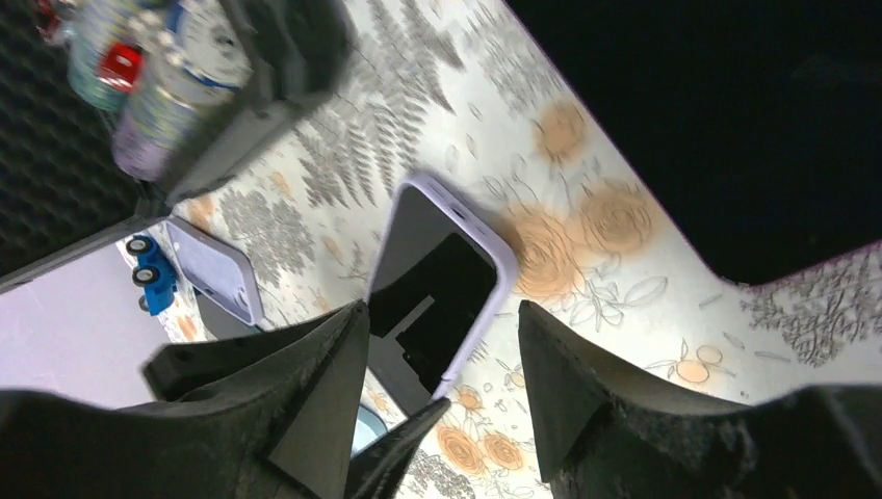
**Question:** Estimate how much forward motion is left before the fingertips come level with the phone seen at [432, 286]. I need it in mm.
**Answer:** Only counting the approach direction, the phone seen at [432, 286] is forward of the fingertip plane by 58 millimeters.

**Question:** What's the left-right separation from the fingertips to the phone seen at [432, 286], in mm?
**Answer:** With respect to the gripper tips, the lateral displacement of the phone seen at [432, 286] is 6 millimeters left.

